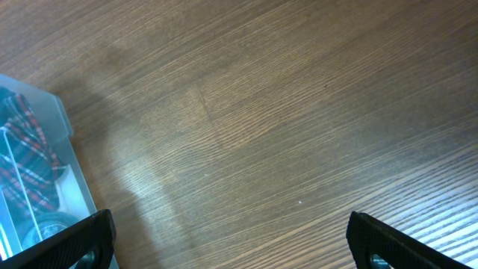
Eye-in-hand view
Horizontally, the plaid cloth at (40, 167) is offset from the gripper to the left.
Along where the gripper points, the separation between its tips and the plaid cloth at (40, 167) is 16 centimetres.
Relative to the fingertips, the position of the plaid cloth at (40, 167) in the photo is higher.
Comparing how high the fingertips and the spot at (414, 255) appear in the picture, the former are higher.
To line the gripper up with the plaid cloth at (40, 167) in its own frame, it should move 23 centimetres left and 8 centimetres down.
